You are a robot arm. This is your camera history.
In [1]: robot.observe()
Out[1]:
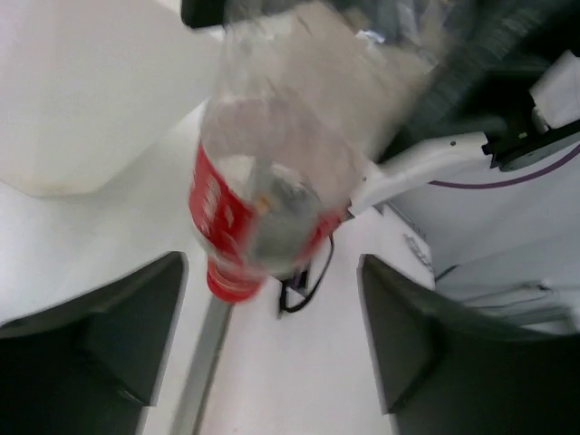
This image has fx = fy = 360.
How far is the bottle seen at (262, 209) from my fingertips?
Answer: ~0.022m.
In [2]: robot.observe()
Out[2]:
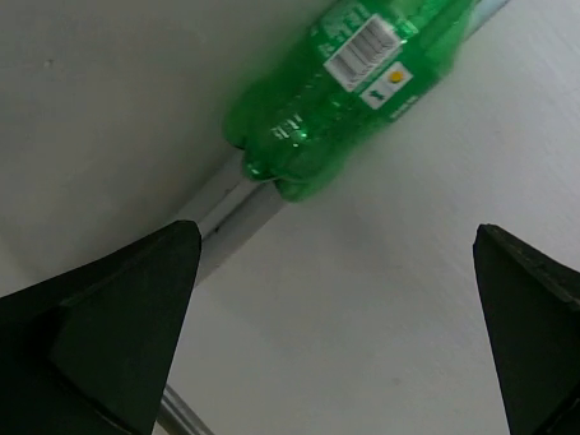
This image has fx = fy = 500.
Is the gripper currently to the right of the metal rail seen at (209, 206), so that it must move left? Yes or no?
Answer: Yes.
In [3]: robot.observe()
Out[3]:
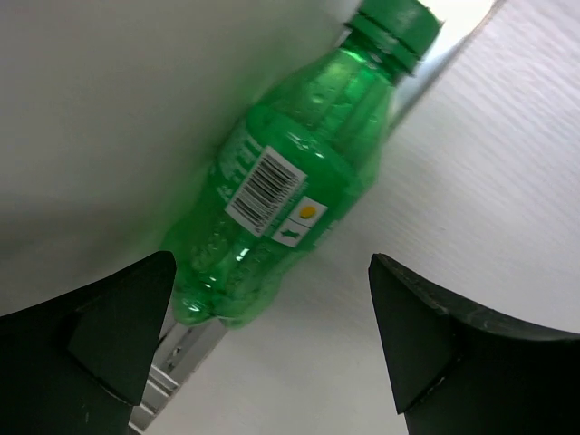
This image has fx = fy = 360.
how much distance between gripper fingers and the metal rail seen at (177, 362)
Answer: ~0.139m.
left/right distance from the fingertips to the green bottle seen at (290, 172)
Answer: 0.008m right.
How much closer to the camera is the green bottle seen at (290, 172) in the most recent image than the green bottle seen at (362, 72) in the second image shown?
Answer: 0.094m.
